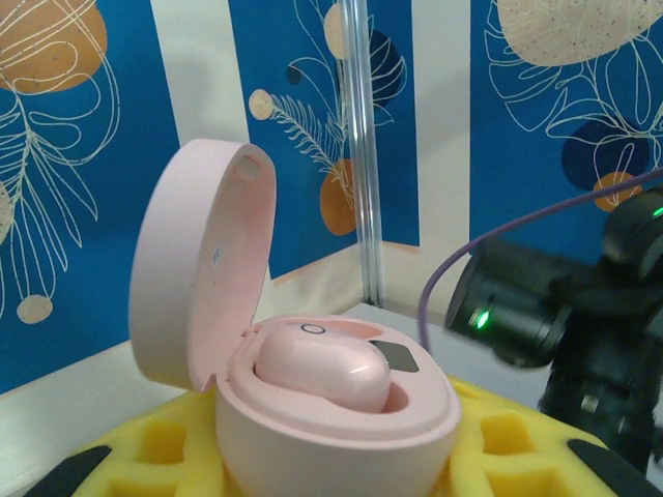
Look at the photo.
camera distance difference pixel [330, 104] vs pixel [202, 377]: 75 centimetres
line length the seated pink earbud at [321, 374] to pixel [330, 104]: 81 centimetres
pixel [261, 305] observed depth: 75 centimetres
